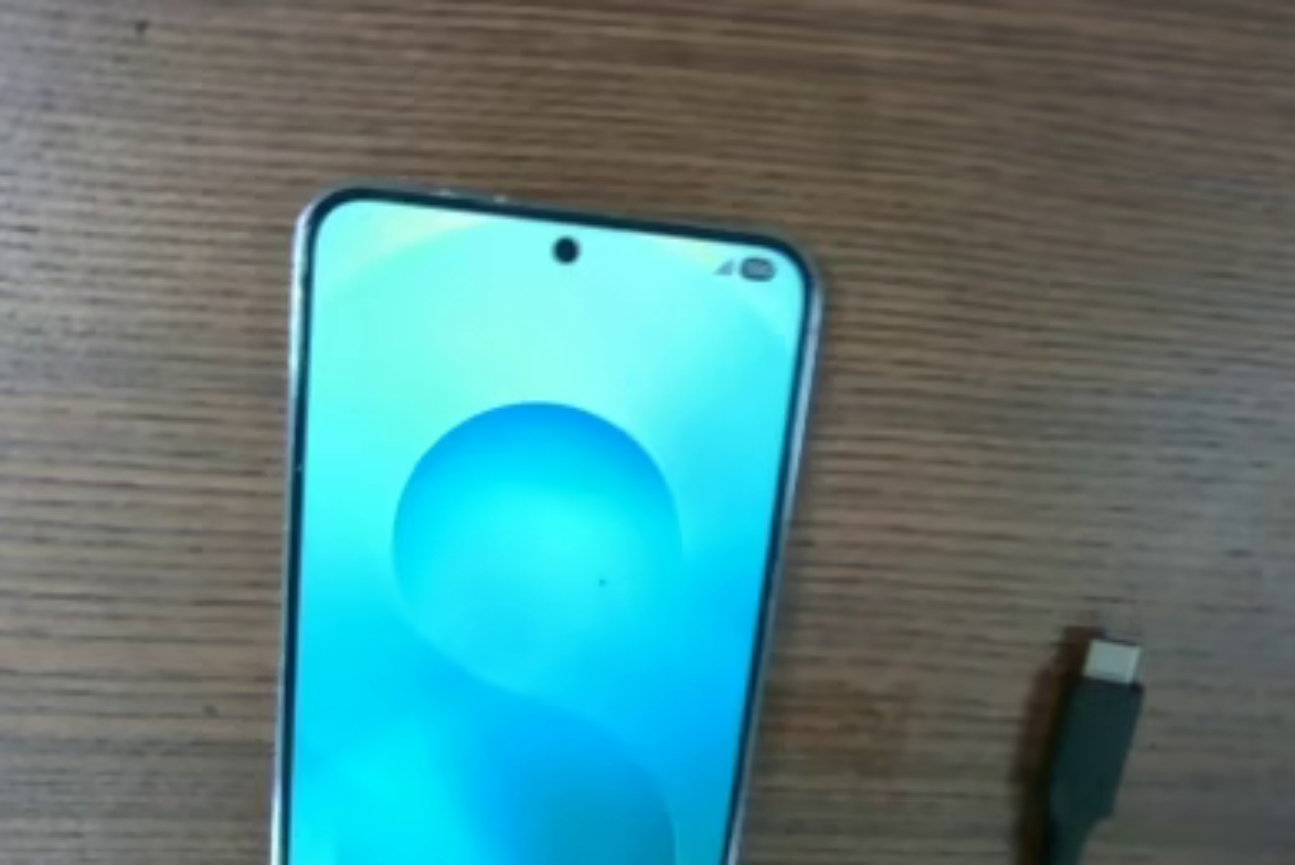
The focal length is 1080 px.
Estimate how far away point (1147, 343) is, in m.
0.162
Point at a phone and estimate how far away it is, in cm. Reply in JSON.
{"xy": [548, 366], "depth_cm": 14.7}
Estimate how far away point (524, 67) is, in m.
0.144
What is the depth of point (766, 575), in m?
0.157
